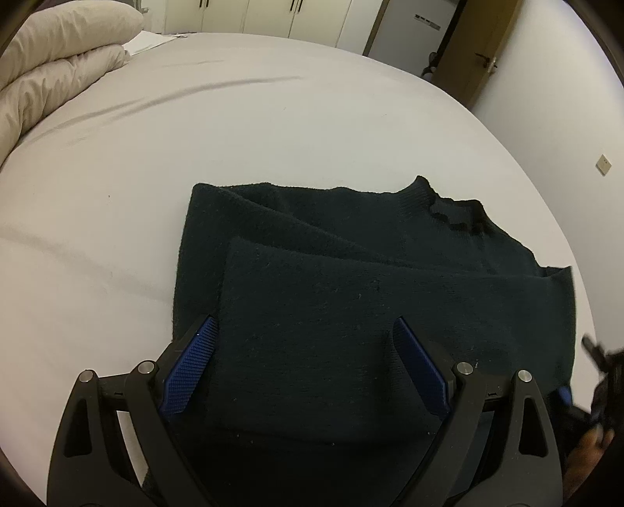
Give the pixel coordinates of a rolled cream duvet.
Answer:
(51, 66)

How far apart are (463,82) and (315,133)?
8.642ft

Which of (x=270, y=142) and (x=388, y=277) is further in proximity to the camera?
(x=270, y=142)

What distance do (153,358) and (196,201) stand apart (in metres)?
0.116

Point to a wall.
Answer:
(565, 116)

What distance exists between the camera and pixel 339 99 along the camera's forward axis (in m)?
0.434

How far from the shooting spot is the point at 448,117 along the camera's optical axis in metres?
0.631

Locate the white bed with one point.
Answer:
[194, 136]

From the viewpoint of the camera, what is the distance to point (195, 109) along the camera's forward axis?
0.301 m

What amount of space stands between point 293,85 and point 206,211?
0.427m

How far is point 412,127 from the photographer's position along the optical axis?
449mm

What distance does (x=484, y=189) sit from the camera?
1.257 ft

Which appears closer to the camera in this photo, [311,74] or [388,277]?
[388,277]

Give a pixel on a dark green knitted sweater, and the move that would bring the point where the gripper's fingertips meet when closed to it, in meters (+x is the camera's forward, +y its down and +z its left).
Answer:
(351, 281), offset (0.025, -0.018, -0.030)

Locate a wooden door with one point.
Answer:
(472,51)

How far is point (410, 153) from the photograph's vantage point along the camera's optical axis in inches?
14.18

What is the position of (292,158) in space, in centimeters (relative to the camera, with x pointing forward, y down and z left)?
(26.7, -11.2, 1.5)

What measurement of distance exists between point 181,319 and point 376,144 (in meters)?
0.353

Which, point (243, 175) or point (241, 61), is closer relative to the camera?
point (243, 175)

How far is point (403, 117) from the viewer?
0.468 meters

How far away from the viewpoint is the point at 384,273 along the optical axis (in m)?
0.164

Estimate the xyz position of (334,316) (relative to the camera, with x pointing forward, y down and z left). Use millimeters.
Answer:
(140, 36, -17)
